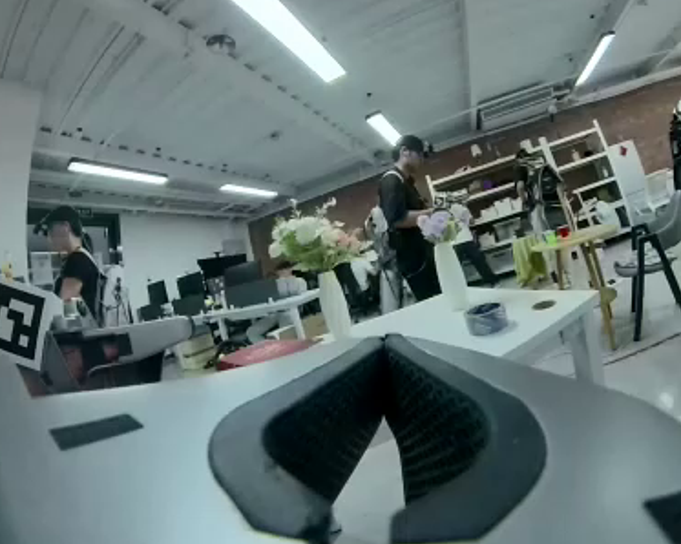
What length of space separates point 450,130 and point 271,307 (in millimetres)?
3949

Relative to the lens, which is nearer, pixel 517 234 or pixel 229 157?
pixel 517 234

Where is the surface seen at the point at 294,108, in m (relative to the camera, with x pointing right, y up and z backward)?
(-0.570, 1.803, -2.758)

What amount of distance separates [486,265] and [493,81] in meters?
2.64

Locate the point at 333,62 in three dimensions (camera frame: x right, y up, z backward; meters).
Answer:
(-0.105, 1.577, -1.729)

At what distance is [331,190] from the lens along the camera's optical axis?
509.6cm

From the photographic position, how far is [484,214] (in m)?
3.83

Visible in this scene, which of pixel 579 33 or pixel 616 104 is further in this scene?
pixel 616 104

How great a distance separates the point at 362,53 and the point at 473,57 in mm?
1219

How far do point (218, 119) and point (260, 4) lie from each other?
76.54 inches

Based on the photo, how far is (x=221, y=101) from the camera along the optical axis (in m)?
2.46

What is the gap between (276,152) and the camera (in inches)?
154.48

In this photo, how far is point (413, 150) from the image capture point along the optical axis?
1555 millimetres

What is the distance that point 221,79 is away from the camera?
83.70 inches

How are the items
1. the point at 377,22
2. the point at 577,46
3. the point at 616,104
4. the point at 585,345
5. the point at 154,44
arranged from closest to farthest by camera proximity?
the point at 585,345 < the point at 154,44 < the point at 377,22 < the point at 577,46 < the point at 616,104

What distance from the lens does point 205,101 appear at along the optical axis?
2.39 metres

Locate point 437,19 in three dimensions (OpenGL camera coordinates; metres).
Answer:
(0.830, 2.268, -1.724)

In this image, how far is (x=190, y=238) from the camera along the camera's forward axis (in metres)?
4.94

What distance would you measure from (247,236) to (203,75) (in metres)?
3.97

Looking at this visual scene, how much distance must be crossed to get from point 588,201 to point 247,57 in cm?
487.2

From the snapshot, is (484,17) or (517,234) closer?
(484,17)

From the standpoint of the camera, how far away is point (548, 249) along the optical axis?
1385 mm

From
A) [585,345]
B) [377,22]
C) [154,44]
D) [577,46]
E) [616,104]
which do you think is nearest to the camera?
[585,345]
